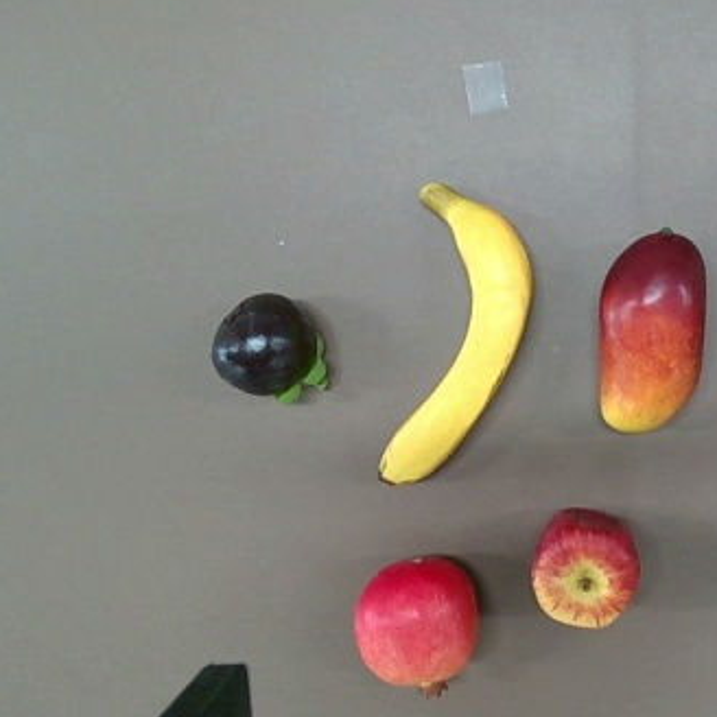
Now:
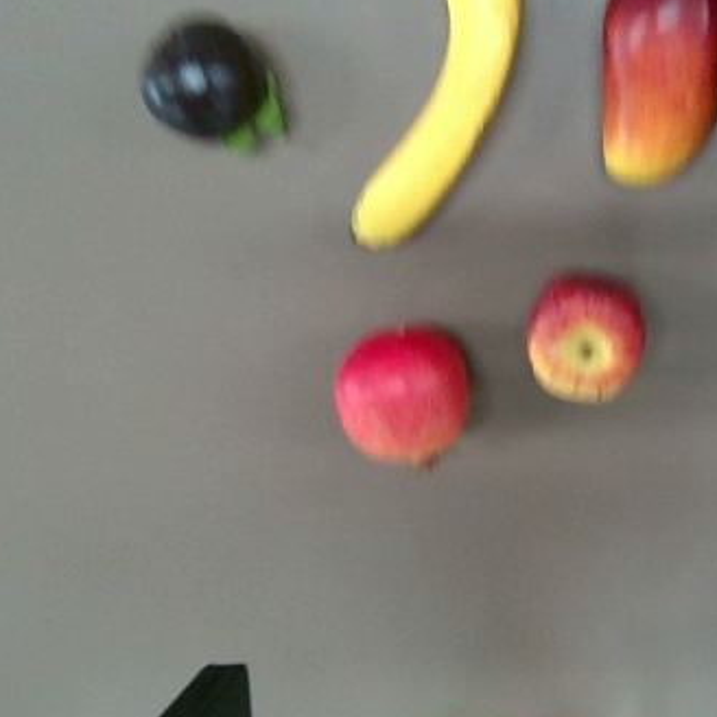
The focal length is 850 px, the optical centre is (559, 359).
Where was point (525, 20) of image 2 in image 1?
[535, 298]
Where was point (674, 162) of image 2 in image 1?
[662, 415]
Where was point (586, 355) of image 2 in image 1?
[585, 587]
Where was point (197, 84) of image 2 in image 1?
[258, 345]
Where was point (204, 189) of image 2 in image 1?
[253, 432]
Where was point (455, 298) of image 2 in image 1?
[469, 532]
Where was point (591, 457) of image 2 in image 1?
[592, 686]
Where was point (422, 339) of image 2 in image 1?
[437, 570]
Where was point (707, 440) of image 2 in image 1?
[702, 670]
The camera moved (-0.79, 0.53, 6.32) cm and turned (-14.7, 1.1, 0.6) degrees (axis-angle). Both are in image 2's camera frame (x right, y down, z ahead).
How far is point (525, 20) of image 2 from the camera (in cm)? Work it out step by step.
In image 1: (535, 298)
Lens distortion: small
Without the rotation = (535, 298) rotated by (14.7, -1.1, -0.6) degrees = (515, 70)
Shift in y = 70 − 20 = 50 px
Pixels from centre = 70 − 359 = -289 px
Depth = (focal length × move down − pixels from centre × move ahead) ÷ shift = (850 × 0.53 − (-289) × 6.32) ÷ 50 = (450.5 − (-1826.48)) ÷ 50 = 2276.98 ÷ 50 = 45.5 cm
